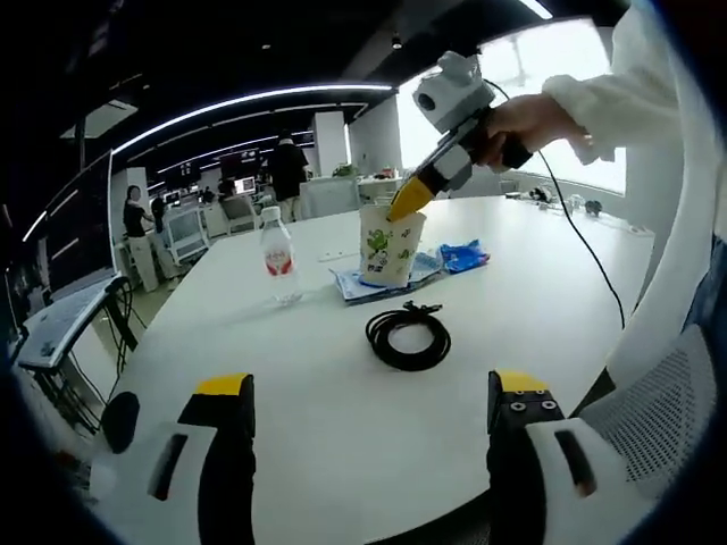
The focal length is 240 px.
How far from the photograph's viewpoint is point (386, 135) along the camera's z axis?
15.686 ft

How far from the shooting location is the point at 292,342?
12.72 inches

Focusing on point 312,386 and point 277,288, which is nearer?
point 312,386

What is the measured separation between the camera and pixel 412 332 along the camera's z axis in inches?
12.83

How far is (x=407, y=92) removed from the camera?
3.699 meters

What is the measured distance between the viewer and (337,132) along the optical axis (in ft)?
17.525

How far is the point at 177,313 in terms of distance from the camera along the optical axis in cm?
40.6

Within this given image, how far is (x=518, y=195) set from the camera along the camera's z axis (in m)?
1.452

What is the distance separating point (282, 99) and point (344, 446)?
222.15 inches

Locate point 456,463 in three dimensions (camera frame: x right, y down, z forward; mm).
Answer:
(74, 167, 146)

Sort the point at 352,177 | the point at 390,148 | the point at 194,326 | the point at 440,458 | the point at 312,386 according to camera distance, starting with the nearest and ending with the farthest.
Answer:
the point at 440,458
the point at 312,386
the point at 194,326
the point at 352,177
the point at 390,148

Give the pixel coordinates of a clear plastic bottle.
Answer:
(276, 257)

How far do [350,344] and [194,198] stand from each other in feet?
11.670

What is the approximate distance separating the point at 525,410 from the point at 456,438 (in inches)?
6.11

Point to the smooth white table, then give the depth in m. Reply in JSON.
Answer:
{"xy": [341, 410], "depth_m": 0.217}

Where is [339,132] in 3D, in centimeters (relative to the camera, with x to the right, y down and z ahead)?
(-80.3, -350.3, 534.8)

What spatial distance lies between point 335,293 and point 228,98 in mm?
4545

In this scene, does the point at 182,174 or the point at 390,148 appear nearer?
the point at 182,174

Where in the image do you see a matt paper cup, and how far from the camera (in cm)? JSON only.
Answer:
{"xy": [391, 245], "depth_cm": 23.9}

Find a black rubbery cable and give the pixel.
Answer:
[408, 337]

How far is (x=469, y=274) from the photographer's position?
18.34 inches
